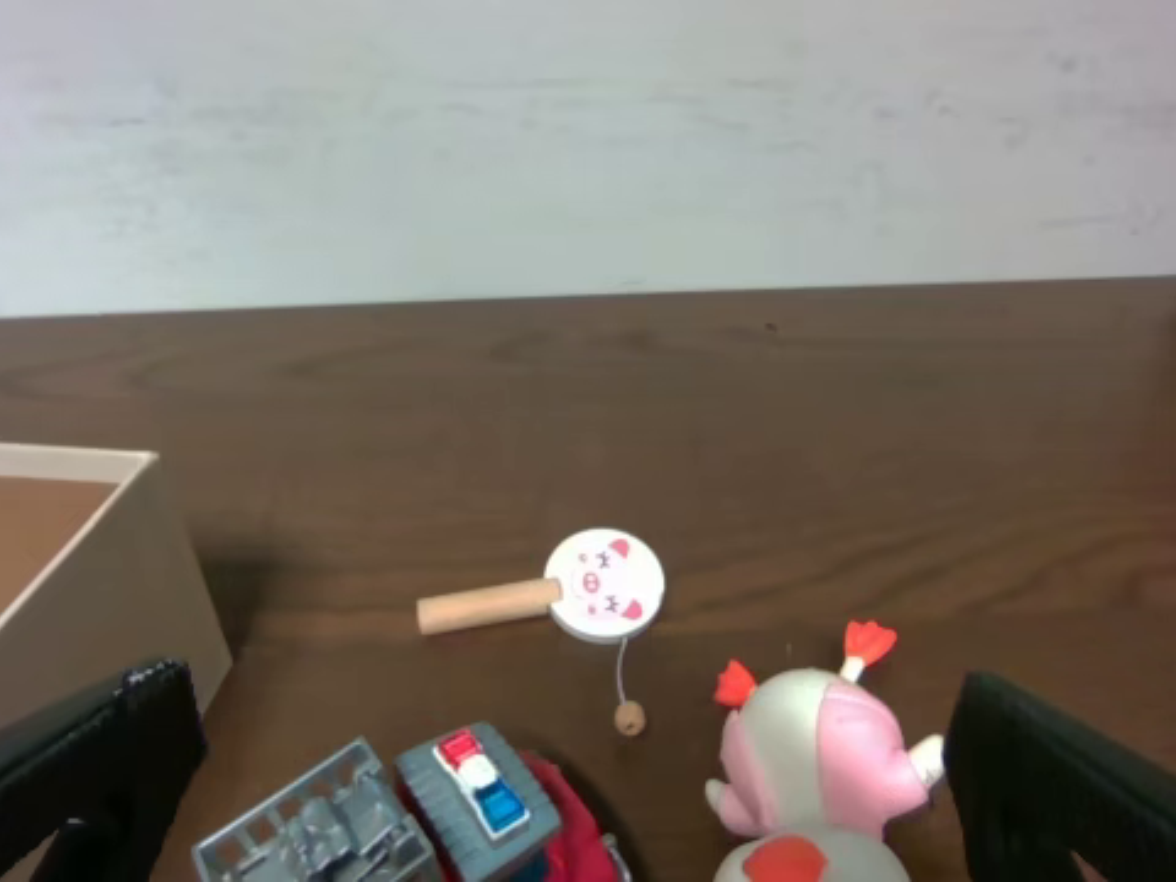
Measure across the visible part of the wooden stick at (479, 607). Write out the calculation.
Real size ≈ 5.8 cm
Endpoints: (417, 618), (560, 593)
Apparent size = √((560 − 417)² + (618 − 593)²) = 145 px
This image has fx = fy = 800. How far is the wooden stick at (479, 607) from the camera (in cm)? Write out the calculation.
Depth = focal length × real size ÷ apparent size = 800 × 5.8 ÷ 145 = 32.0 cm
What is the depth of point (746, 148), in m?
0.563
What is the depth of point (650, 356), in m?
0.533
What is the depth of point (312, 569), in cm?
36.2
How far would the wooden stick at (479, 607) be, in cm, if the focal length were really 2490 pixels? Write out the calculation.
Depth = focal length × real size ÷ apparent size = 2490 × 5.8 ÷ 145 = 99.6 cm
